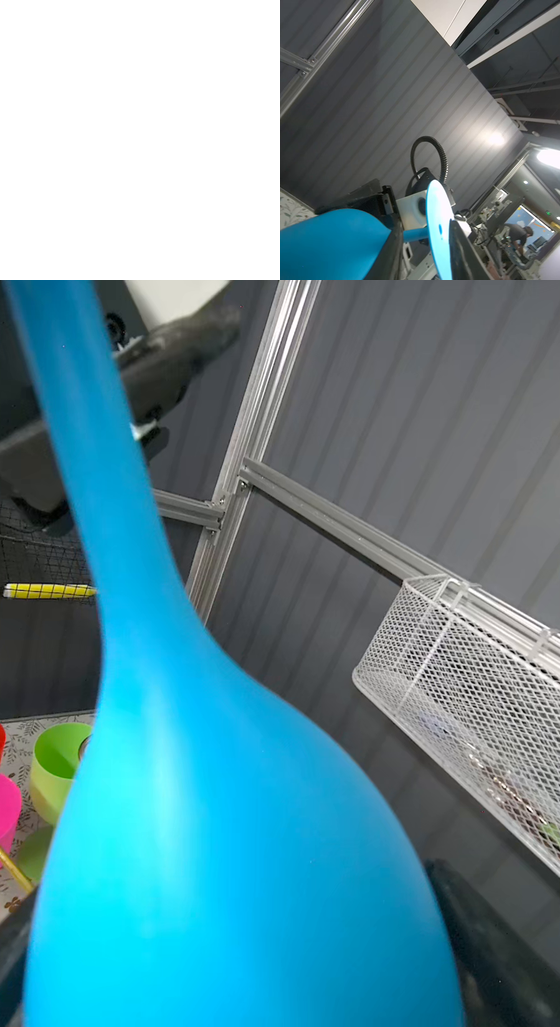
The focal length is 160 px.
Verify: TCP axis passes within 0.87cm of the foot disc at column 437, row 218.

Nope

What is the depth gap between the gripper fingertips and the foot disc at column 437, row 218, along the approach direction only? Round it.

2cm

